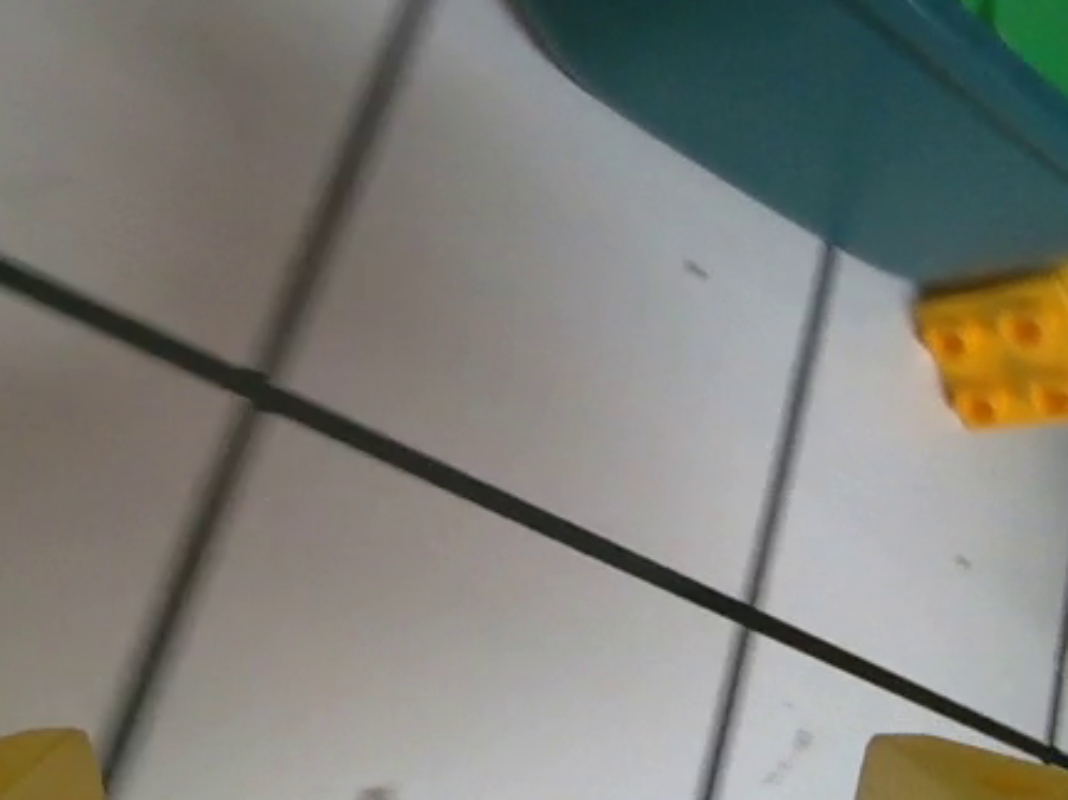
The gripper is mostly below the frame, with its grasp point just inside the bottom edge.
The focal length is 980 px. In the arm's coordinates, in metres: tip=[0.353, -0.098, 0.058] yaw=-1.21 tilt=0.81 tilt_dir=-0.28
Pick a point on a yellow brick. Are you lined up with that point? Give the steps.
Yellow brick: at (1059, 345)
Going straight down, the gripper lands at: (289, 719)
Gap right in the picture ~ 0.145 m
Gap up in the picture ~ 0.065 m
Picture right, in the arm's axes = (cos(yaw), sin(yaw)) = (cos(-1.21), sin(-1.21)) = (0.353, -0.936)
Picture up, in the arm's axes = (-sin(yaw), cos(yaw)) = (0.936, 0.353)
Move = gap right * picture right + gap up * picture up = 0.145 * (0.353, -0.936) + 0.065 * (0.936, 0.353) = (0.112, -0.113) m
Target = tip + move = (0.353, -0.098) + (0.112, -0.113) = (0.465, -0.211) m
Length of the move = sqrt(0.112**2 + (-0.113)**2) = 0.159 m
Lined up (within 0.02 m)? 0.159 >= 0.02, so no
